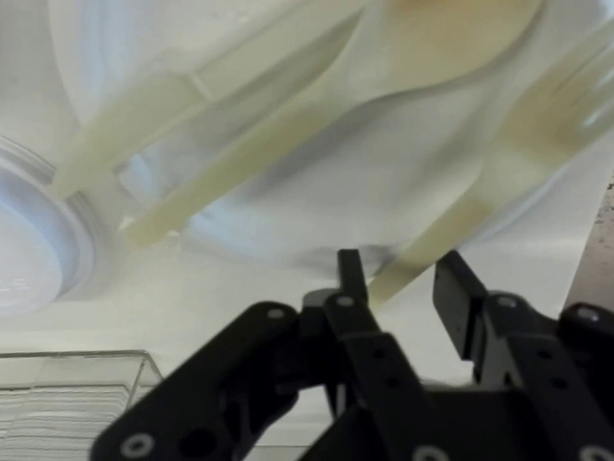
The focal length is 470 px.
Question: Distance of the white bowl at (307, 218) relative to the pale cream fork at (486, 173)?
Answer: 6.6 centimetres

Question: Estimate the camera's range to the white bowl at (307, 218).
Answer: 18.1 centimetres

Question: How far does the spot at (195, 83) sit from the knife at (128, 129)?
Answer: 2.8 centimetres

